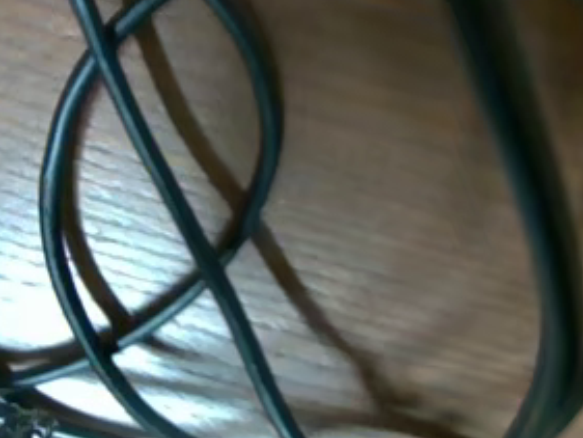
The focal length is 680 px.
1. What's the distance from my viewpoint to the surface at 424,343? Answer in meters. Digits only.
0.162
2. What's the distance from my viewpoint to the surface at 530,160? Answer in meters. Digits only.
0.153
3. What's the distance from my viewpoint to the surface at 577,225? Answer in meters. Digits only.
0.158
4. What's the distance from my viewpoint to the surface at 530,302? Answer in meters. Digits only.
0.161
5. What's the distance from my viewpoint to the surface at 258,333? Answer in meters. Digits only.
0.161
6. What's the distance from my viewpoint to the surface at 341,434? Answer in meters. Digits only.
0.166
